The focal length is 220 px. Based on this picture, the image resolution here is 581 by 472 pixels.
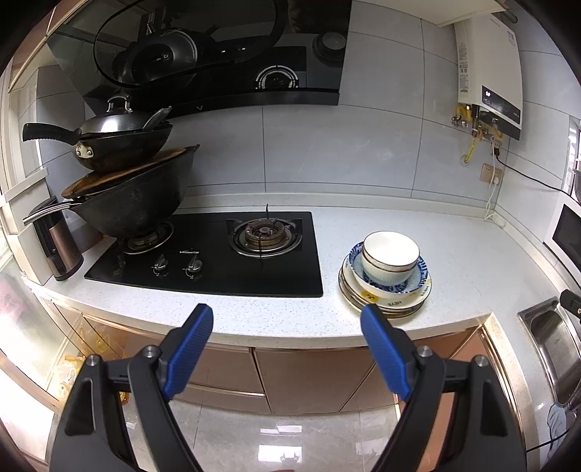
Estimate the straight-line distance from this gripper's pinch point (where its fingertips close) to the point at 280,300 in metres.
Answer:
0.335

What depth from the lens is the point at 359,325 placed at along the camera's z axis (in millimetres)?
392

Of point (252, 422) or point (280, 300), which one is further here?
point (252, 422)

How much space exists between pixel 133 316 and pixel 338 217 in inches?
27.17

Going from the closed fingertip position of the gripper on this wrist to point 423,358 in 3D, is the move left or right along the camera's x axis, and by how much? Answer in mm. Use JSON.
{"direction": "right", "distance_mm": 52}

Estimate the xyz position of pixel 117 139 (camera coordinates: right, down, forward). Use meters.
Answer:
(-0.366, -0.226, 0.336)

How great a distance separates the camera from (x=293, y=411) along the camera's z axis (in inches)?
29.93

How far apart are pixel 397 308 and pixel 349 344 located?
115mm

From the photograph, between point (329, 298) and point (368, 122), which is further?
point (368, 122)

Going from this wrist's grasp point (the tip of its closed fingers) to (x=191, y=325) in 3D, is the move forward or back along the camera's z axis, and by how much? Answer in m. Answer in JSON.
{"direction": "back", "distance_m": 0.039}

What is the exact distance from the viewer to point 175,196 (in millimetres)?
568

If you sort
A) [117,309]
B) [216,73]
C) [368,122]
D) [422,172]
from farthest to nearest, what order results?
[422,172] → [368,122] → [216,73] → [117,309]

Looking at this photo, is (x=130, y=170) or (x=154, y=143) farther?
(x=154, y=143)

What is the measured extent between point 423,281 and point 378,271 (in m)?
0.101

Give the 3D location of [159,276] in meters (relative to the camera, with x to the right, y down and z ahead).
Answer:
(-0.331, 0.082, 0.501)

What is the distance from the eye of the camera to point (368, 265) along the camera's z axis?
1.294ft

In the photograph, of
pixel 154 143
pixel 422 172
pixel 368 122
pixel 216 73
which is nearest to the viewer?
pixel 154 143

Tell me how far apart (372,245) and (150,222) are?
1.817ft

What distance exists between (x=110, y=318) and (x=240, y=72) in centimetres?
77.8

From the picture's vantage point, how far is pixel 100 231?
46.2 cm

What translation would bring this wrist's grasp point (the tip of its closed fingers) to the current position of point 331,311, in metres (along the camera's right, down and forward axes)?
(0.087, 0.100, 0.296)

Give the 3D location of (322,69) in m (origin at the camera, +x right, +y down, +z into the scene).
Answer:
(0.101, -0.513, 0.504)

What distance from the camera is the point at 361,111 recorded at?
2.134 feet

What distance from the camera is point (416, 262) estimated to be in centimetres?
36.6

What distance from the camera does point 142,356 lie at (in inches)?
2.54

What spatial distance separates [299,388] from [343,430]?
551 millimetres

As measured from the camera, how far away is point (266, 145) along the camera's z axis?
73.4 centimetres
